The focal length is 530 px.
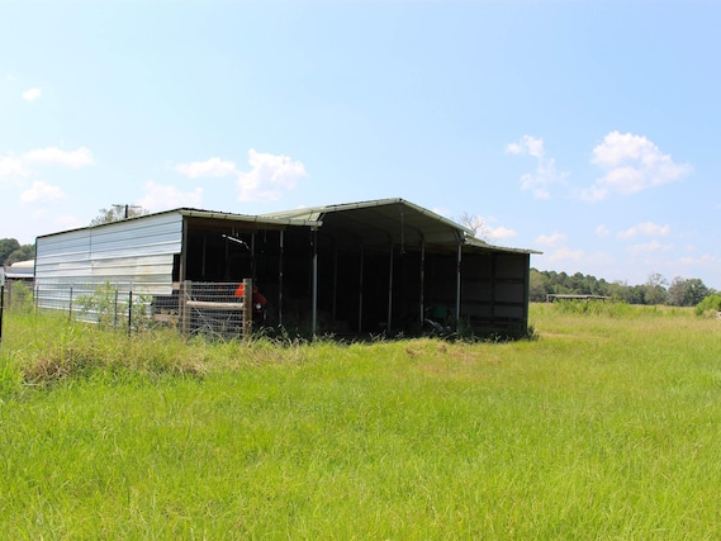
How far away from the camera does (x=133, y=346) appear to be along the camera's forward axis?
6841mm

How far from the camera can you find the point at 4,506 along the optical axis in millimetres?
3150

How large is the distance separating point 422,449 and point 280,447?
1.17 metres

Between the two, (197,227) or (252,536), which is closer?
(252,536)

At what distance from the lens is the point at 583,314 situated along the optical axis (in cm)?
2798

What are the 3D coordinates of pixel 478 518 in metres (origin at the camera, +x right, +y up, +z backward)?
(0.69, -1.45, -3.08)

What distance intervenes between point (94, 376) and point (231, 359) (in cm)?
233

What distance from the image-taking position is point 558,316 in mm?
27208

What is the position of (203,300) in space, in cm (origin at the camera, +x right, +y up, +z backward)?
(-296, -57, -992)

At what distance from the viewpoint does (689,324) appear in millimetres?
22565

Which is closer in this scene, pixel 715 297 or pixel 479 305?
pixel 479 305

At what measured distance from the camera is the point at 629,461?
4.15m

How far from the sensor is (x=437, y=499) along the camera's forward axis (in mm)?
3332

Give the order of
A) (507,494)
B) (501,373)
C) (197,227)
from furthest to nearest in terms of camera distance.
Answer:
(197,227), (501,373), (507,494)

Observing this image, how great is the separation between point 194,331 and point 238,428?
5.37m

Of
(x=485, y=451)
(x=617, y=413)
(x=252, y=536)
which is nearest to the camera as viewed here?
(x=252, y=536)

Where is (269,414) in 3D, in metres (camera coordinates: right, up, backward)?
(-0.91, -1.44, -5.25)

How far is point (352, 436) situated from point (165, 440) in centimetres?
157

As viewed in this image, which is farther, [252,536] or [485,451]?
[485,451]

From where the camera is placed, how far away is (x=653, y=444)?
476cm

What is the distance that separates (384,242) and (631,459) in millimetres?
13364

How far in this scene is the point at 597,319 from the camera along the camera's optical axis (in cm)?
2532

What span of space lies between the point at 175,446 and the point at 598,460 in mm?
3349
